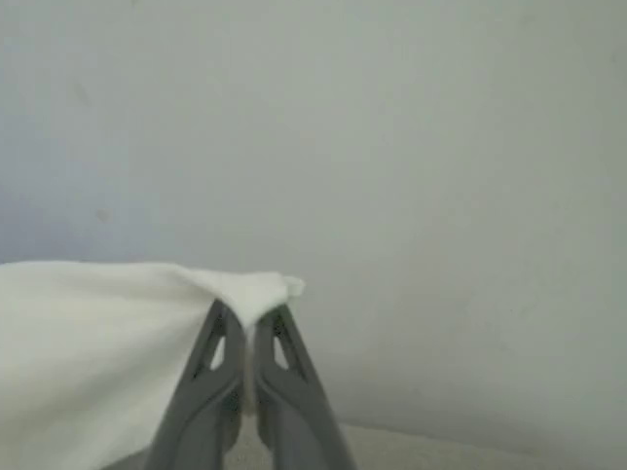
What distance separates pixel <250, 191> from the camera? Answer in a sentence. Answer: The distance from the camera to pixel <250, 191> is 31.8cm.
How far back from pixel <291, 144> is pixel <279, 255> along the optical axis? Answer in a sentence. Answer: The depth offset of pixel <279, 255> relative to pixel <291, 144> is 5.1cm.
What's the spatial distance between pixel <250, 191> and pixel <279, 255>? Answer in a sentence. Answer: In the real scene, pixel <250, 191> and pixel <279, 255> are separated by 5.7cm, point to point.
